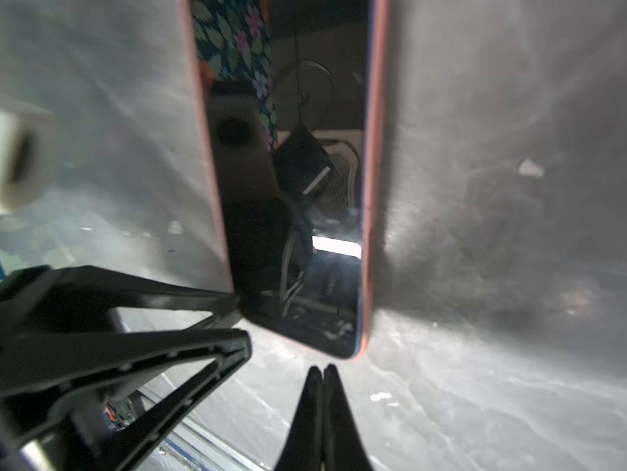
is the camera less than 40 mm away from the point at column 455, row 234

no

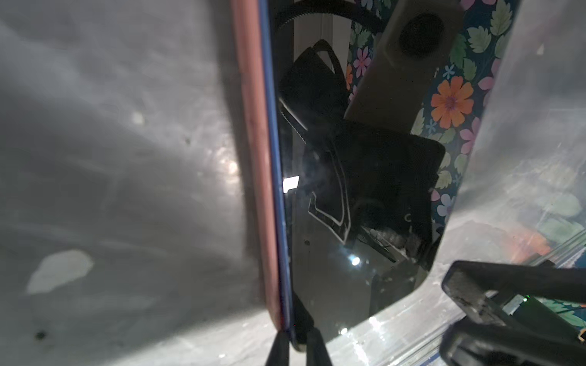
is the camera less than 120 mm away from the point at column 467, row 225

no

